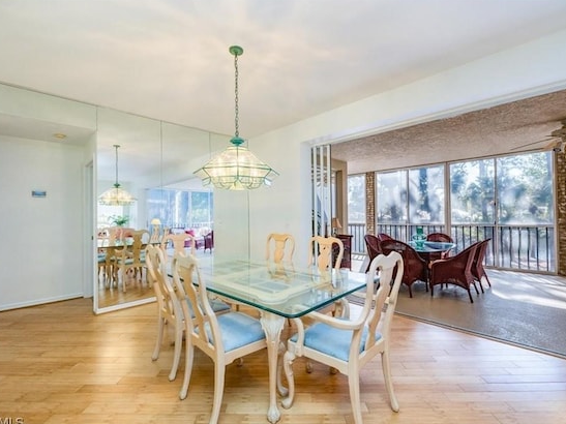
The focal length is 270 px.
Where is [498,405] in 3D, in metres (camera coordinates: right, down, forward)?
(1.38, 1.24, 1.70)

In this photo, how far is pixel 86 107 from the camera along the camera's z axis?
3401 mm

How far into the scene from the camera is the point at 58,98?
10.5ft

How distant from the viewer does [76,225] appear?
4.17m

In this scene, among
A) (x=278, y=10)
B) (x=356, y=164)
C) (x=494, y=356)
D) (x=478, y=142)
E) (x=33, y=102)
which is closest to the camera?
(x=278, y=10)

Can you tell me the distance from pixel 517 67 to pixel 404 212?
5620 mm

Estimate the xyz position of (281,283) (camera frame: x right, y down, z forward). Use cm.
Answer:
(-1, 58, 215)

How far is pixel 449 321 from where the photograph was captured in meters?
3.05

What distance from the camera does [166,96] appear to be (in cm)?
319

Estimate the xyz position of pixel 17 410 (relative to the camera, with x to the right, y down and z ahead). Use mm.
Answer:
(-1693, 1263, 1701)

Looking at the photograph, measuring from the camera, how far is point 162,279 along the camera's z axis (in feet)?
6.51

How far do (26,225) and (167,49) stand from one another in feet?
11.2

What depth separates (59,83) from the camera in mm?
2862

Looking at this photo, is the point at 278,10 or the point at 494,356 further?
the point at 494,356

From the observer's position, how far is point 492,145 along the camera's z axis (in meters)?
5.23

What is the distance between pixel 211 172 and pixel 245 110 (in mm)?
1668

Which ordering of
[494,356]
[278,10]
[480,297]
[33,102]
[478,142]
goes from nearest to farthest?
[278,10] → [494,356] → [33,102] → [480,297] → [478,142]

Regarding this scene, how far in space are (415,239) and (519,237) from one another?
110 inches

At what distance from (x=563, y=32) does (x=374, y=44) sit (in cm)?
143

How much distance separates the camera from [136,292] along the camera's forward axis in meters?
3.89

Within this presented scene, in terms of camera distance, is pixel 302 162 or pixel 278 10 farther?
pixel 302 162

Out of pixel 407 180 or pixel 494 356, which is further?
pixel 407 180

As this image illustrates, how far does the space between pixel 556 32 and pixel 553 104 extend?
5.87 ft
